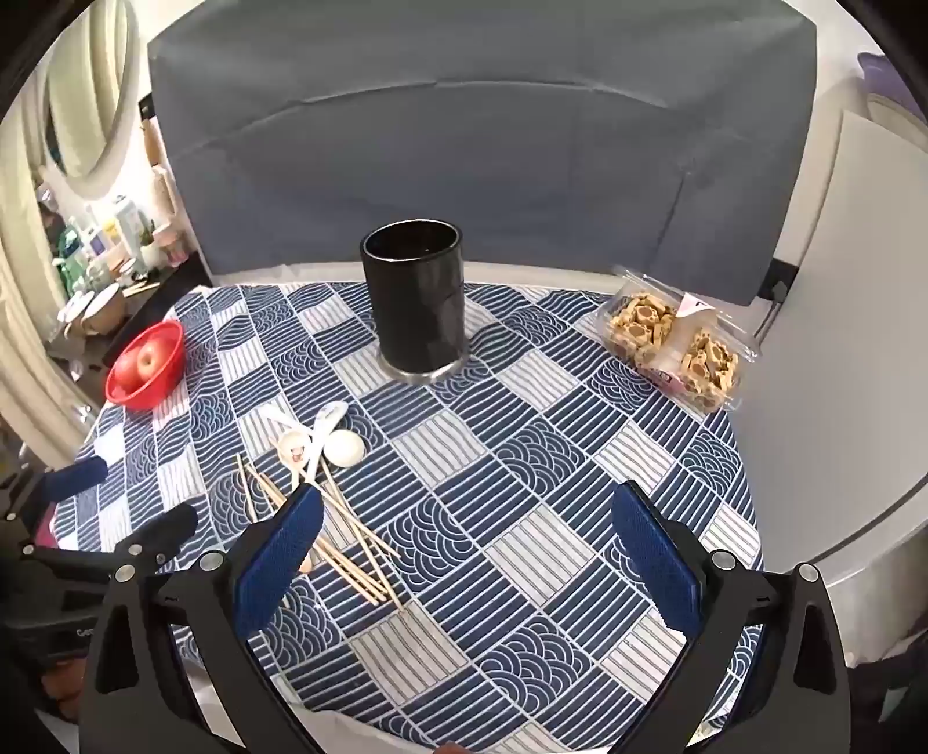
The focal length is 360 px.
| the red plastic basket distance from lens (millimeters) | 399 |
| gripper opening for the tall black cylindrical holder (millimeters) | 97 |
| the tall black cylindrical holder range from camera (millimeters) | 316 |
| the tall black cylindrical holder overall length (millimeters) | 192 |
